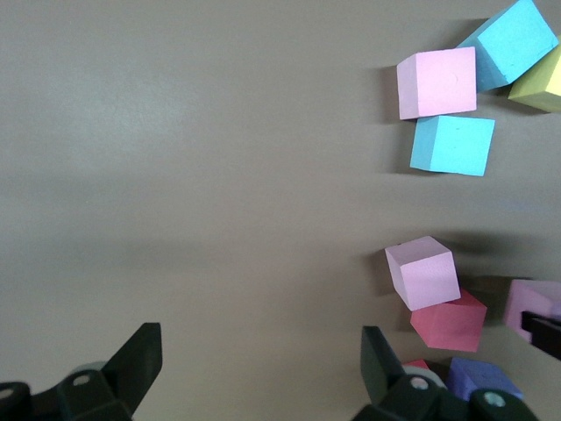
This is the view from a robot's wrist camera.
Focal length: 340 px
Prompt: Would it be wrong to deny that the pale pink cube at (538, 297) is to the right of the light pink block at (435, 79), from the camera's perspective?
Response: yes

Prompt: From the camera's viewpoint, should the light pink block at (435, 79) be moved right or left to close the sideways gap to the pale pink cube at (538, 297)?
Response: right

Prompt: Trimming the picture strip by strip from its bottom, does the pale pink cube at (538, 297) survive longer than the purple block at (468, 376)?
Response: yes

